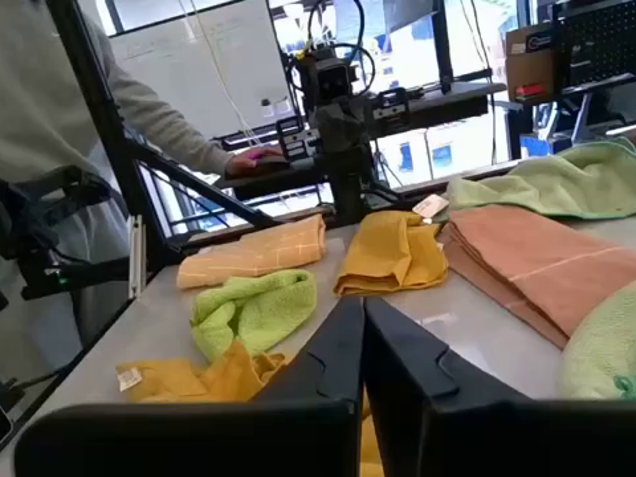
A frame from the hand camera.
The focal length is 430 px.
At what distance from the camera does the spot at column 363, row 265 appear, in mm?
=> 533 mm
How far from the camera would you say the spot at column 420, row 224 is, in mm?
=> 623 mm
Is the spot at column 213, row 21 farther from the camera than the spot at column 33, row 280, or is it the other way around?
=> The spot at column 213, row 21
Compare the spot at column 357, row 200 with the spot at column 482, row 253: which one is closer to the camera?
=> The spot at column 482, row 253
